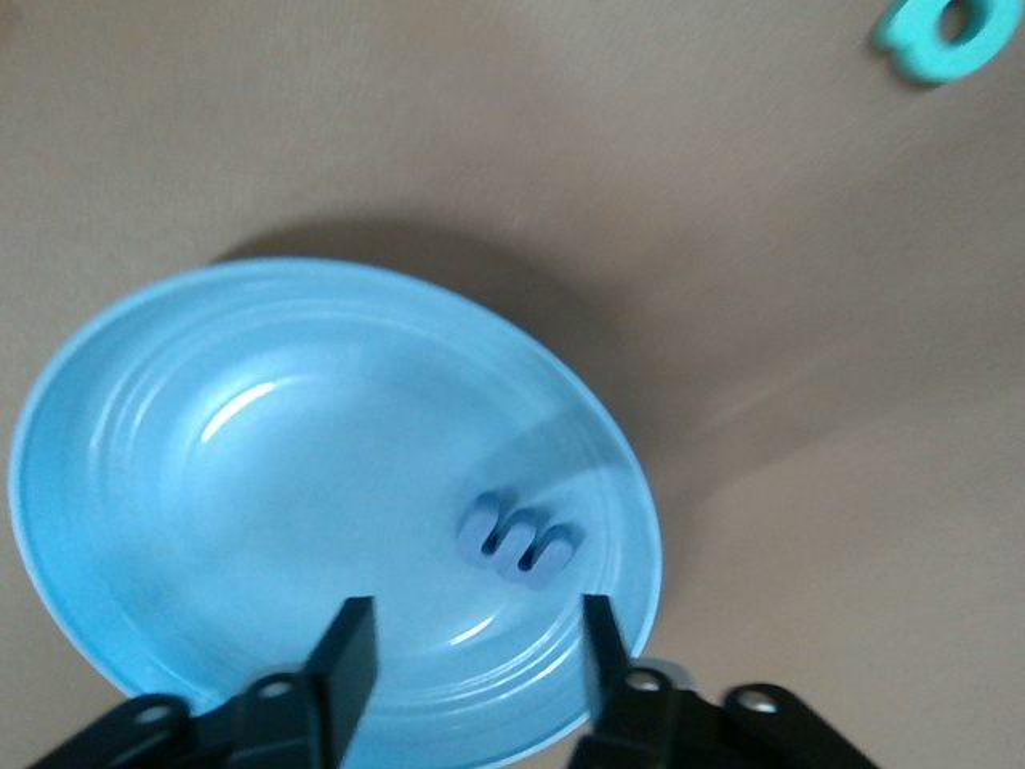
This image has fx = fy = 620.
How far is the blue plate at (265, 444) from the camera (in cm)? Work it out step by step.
Real size ≈ 19.1 cm
Edge pixels: (26, 406), (654, 612)
Size in pixels = √((654 - 26)² + (612 - 406)²) = 661 px
Depth = focal length × real size / size in pixels = 620 × 19.1 / 661 = 17.9 cm
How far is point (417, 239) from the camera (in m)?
0.17
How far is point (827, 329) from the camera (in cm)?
17.6
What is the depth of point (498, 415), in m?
0.19
